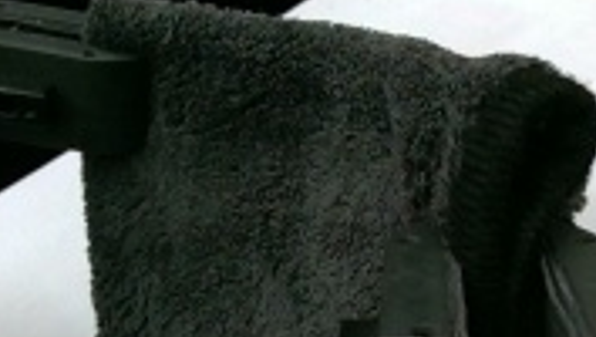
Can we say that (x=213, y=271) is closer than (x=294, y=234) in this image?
No

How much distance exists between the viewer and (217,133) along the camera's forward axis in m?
0.164

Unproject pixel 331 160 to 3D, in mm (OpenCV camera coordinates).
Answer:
(7, -1, 136)

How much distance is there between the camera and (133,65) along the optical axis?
171 millimetres

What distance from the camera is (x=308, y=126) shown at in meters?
0.144

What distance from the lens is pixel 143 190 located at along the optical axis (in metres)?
0.178

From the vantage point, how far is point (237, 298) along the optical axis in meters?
0.159

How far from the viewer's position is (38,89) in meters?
0.173

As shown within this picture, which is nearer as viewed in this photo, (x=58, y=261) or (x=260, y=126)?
(x=260, y=126)

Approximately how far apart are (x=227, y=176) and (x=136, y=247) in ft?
0.106

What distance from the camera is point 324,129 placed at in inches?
5.48

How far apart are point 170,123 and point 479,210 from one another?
9.9 cm

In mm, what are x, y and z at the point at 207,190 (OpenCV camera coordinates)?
(-19, 5, 167)

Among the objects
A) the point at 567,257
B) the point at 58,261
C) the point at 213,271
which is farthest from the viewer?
the point at 58,261

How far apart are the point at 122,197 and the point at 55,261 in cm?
25.9

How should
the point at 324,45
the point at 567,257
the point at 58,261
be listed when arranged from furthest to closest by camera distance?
1. the point at 58,261
2. the point at 324,45
3. the point at 567,257

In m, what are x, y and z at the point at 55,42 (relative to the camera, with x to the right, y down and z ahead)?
(-0.053, -0.028, 0.178)

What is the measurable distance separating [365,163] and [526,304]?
0.044 metres

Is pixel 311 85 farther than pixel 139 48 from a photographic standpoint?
No

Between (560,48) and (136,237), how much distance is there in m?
0.300

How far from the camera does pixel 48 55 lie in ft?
0.559

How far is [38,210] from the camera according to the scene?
47.1cm

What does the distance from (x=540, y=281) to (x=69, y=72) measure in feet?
0.388
